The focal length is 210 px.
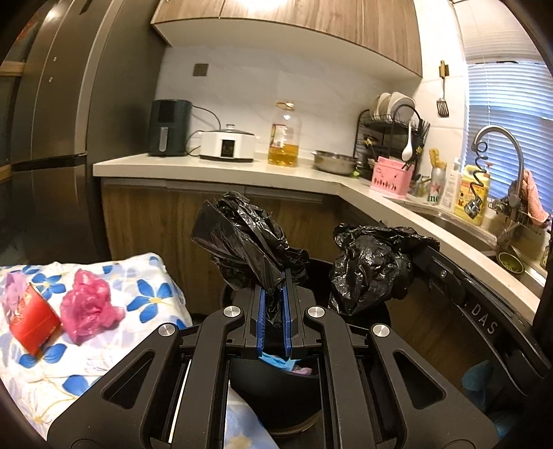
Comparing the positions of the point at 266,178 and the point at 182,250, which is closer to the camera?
the point at 266,178

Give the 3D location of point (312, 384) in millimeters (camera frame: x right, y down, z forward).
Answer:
(35, 150, 146)

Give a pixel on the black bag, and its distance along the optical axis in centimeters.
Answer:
[249,238], 11.5 centimeters

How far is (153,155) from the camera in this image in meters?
0.904

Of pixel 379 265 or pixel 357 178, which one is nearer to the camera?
pixel 379 265

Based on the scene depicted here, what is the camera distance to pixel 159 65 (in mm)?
877

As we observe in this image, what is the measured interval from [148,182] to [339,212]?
0.727m

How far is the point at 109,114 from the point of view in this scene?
600 mm

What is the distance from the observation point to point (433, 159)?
2.440 feet

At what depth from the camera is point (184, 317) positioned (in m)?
0.292

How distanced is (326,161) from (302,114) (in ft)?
1.186

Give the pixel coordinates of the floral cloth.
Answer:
[145, 286]

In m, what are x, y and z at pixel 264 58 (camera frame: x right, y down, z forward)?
(-0.060, -0.989, 1.007)

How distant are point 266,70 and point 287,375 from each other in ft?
4.505

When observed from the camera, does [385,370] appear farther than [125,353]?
No

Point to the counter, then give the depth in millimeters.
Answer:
(221,169), 679 millimeters

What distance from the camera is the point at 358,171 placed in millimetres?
1194

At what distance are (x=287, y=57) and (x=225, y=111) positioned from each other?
524mm

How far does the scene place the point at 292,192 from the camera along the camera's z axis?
75.6 centimetres

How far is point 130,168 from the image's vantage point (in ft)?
2.043
